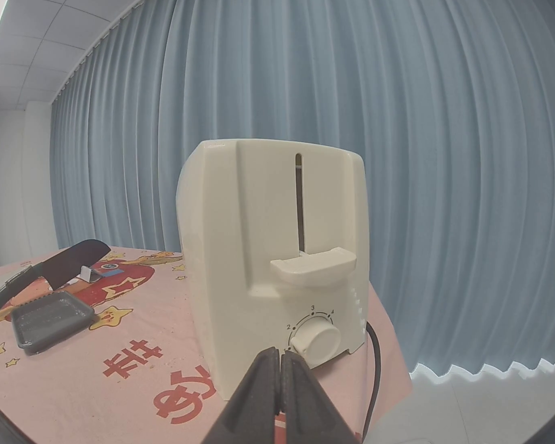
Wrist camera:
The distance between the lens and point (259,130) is nine hundred thirty-three millimetres.
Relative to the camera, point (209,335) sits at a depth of one hundred four millimetres.
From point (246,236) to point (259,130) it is nine hundred thirty-three millimetres.
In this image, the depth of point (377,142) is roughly seven hundred sixty-four millimetres.
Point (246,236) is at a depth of one hundred eight millimetres.
